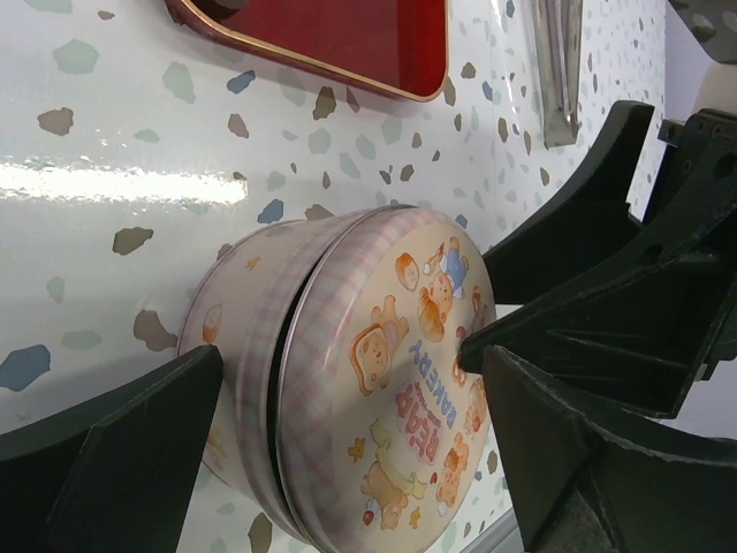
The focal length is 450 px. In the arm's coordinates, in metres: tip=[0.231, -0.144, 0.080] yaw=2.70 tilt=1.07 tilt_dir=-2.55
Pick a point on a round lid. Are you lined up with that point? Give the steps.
Round lid: pixel (382, 429)
Spot straight below the gripper: (351, 354)
Offset right in the image ≈ 0.007 m
Offset up in the image ≈ -0.024 m
Image right, in the arm's axes = (cos(yaw), sin(yaw)) = (cos(2.70), sin(2.70)) = (-0.904, 0.427)
Image up, in the arm's axes = (-sin(yaw), cos(yaw)) = (-0.427, -0.904)
Move = offset right × image right + offset up × image up = 0.007 × (-0.904, 0.427) + (-0.024) × (-0.427, -0.904) = (0.004, 0.025) m
New position = tip + move = (0.231, -0.144) + (0.004, 0.025) = (0.235, -0.119) m
Distance to move = √(0.004² + 0.025²) = 0.025 m
Lined up (within 0.02 m)? 0.025 ≥ 0.02, so no
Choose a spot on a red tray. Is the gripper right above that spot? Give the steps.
Red tray: pixel (385, 46)
Spot straight below the gripper: (351, 354)
Offset right in the image ≈ 0.082 m
Offset up in the image ≈ 0.159 m
Image right, in the arm's axes = (cos(yaw), sin(yaw)) = (cos(2.70), sin(2.70)) = (-0.904, 0.427)
Image up, in the arm's axes = (-sin(yaw), cos(yaw)) = (-0.427, -0.904)
Move = offset right × image right + offset up × image up = 0.082 × (-0.904, 0.427) + 0.159 × (-0.427, -0.904) = (-0.142, -0.109) m
New position = tip + move = (0.231, -0.144) + (-0.142, -0.109) = (0.089, -0.253) m
Distance to move = √((-0.142)² + (-0.109)²) = 0.179 m
Lined up (within 0.02 m)? 0.179 ≥ 0.02, so no
